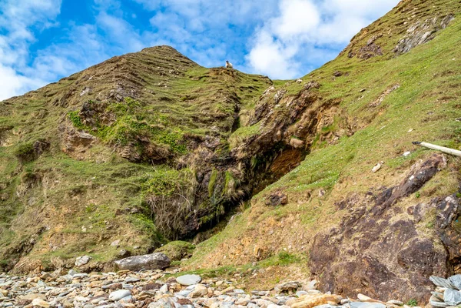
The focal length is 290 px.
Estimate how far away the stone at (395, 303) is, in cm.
647.3
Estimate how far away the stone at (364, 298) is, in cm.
679.7
